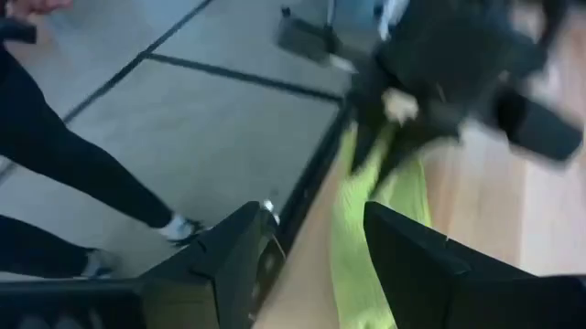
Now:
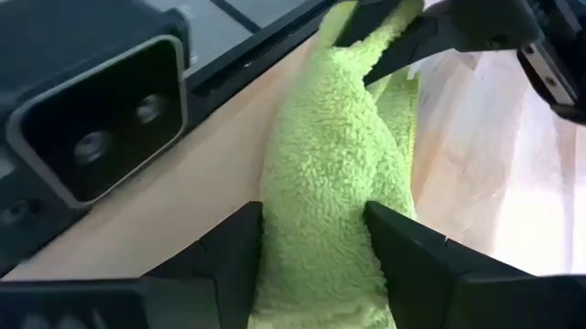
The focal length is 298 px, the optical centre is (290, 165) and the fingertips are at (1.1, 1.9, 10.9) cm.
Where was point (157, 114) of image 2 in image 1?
[273, 264]
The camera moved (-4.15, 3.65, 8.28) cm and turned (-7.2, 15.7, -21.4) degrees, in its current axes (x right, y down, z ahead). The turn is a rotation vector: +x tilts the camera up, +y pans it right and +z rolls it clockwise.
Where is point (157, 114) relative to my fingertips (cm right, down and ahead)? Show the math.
Same point in image 1: (273, 264)
Lens distortion: small
Without the rotation = (273, 264) rotated by (7.2, -15.7, 21.4) degrees = (161, 201)
Parallax in y = 201 - 114 = 87 px
Pixels from centre = 201 - 165 = 36 px
Depth = (focal length * move down - pixels from centre * move ahead) / parallax = (298 * 3.65 - 36 * 8.28) / 87 = (1087.7 - 298.08) / 87 = 789.62 / 87 = 9.1 cm
Right of the camera = (x - centre x) * depth / focal length = (157 - 290) * 9.1 / 298 = -4.1 cm
Down from the camera = (y - centre y) * depth / focal length = (114 - 165) * 9.1 / 298 = -1.6 cm
Offset = (right, down, depth) - fingertips = (-4.1, -1.6, 9.1) - (1.1, 1.9, 10.9) = (-5.2, -3.5, -1.8) cm
Between the fingers? no
